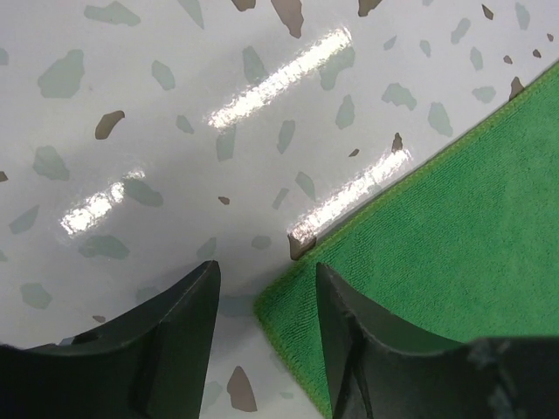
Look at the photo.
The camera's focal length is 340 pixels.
[request] Tell me how far it is between the spot at pixel 540,20 and the green towel at 454,227. (Unit: centimeters)
[reply] About 11.7 cm.
[request] So how far away from us is the green towel at 454,227 in this picture (centimeters)?
[reply] About 18.3 cm.
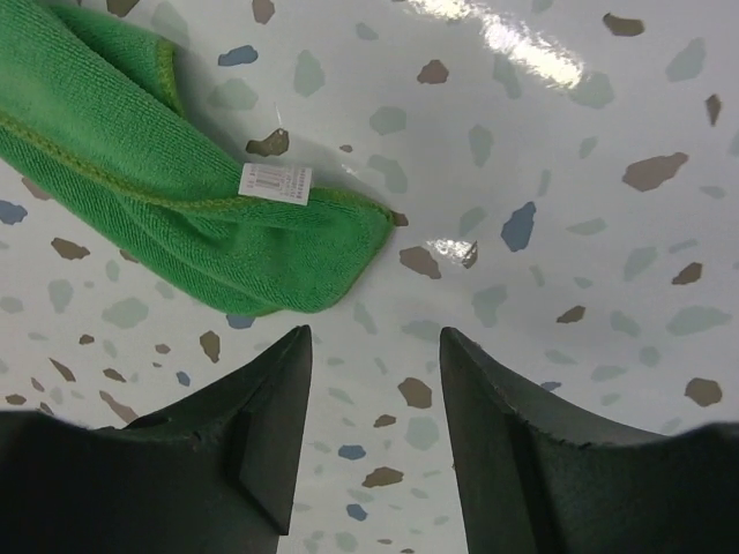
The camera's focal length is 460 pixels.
[request] Tell me how far it is between the spot at pixel 99,36 and the white label at 275,182. (Unit: centimeters)
[reply] About 8.2 cm.
[request] So how far away from us is the white label at 275,182 in this picture (centimeters)?
[reply] About 16.3 cm.
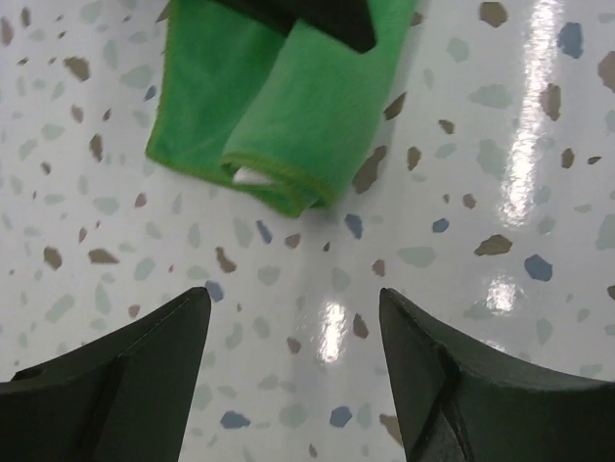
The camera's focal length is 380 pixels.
[request] Tell me how far it is between the spot at pixel 501,160 and the white label at 244,176. (Unit: centimeters)
[reply] About 13.9 cm.
[request] So how far away from us is the spot at pixel 501,160 in this picture (centimeters)?
[reply] About 20.6 cm.
